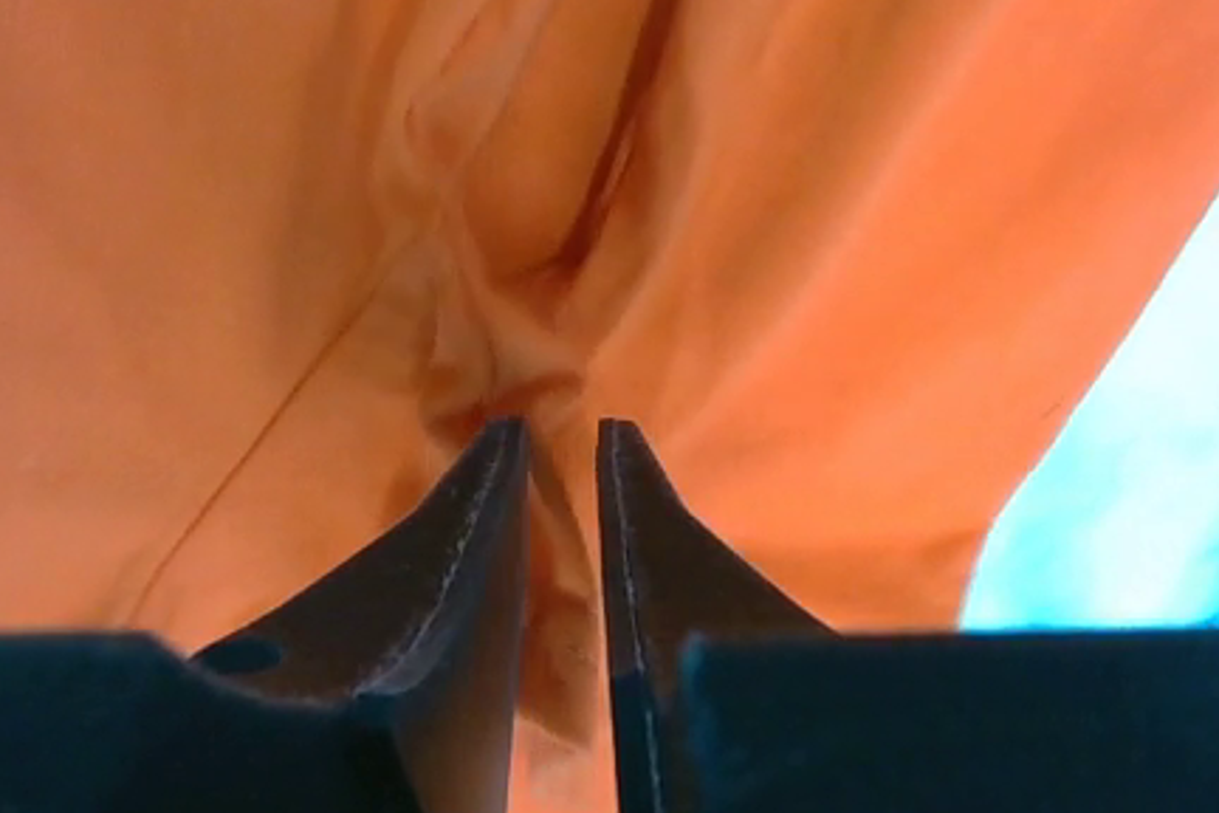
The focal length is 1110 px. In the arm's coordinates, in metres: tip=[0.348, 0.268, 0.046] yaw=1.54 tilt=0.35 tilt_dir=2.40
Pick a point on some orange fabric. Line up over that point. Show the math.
Orange fabric: at (275, 49)
Spot straight below the gripper: (545, 391)
Offset right in the image ≈ -0.029 m
Offset up in the image ≈ 0.049 m
Image right, in the arm's axes = (cos(yaw), sin(yaw)) = (cos(1.54), sin(1.54)) = (0.031, 1.000)
Image up, in the arm's axes = (-sin(yaw), cos(yaw)) = (-1.000, 0.031)
Move = offset right × image right + offset up × image up = -0.029 × (0.031, 1.000) + 0.049 × (-1.000, 0.031) = (-0.050, -0.027) m
Target = tip + move = (0.348, 0.268) + (-0.050, -0.027) = (0.298, 0.241) m
Length of the move = √((-0.050)² + (-0.027)²) = 0.057 m
Lined up to begin with (within 0.02 m)? 0.057 ≥ 0.02, so no
